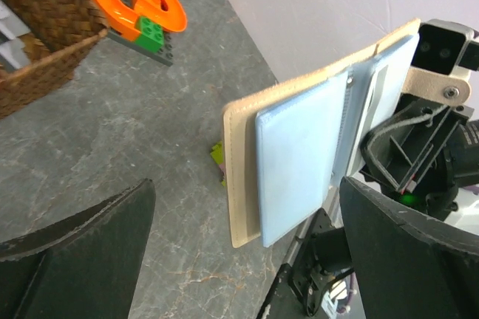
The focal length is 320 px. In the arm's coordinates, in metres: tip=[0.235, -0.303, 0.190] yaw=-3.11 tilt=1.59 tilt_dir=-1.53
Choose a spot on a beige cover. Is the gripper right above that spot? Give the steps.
Beige cover: pixel (242, 109)
Going straight down, the gripper lands at: (246, 185)
Offset right in the picture: about -0.029 m
Offset up in the picture: about 0.011 m
Picture right, in the arm's axes = (cos(yaw), sin(yaw)) = (cos(-3.11), sin(-3.11)) = (-1.000, -0.032)
Picture up, in the arm's axes = (-sin(yaw), cos(yaw)) = (0.032, -1.000)
Move = offset right * picture right + offset up * picture up = -0.029 * (-1.000, -0.032) + 0.011 * (0.032, -1.000) = (0.029, -0.010) m
Target = tip + move = (0.235, -0.303) + (0.029, -0.010) = (0.264, -0.313) m
Distance to move = sqrt(0.029^2 + (-0.010)^2) = 0.031 m
Lined up (within 0.02 m)? 0.031 >= 0.02, so no
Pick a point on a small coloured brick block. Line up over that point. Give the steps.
Small coloured brick block: pixel (150, 40)
Going straight down, the gripper lands at: (246, 185)
Offset right in the picture: about -0.017 m
Offset up in the picture: about 0.270 m
Picture right, in the arm's axes = (cos(yaw), sin(yaw)) = (cos(-3.11), sin(-3.11)) = (-1.000, -0.032)
Picture up, in the arm's axes = (-sin(yaw), cos(yaw)) = (0.032, -1.000)
Move = offset right * picture right + offset up * picture up = -0.017 * (-1.000, -0.032) + 0.270 * (0.032, -1.000) = (0.026, -0.269) m
Target = tip + move = (0.235, -0.303) + (0.026, -0.269) = (0.261, -0.572) m
Distance to move = sqrt(0.026^2 + (-0.269)^2) = 0.270 m
Lined up to begin with (within 0.02 m)? 0.270 >= 0.02, so no
